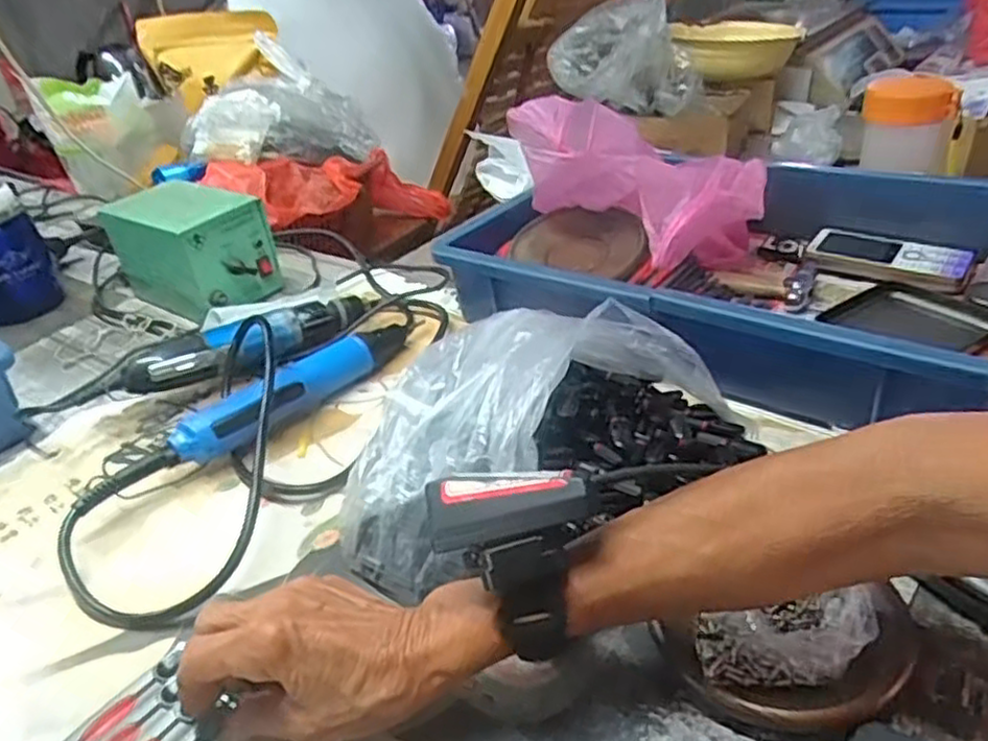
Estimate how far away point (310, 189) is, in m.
0.993
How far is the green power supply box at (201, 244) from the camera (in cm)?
73.7
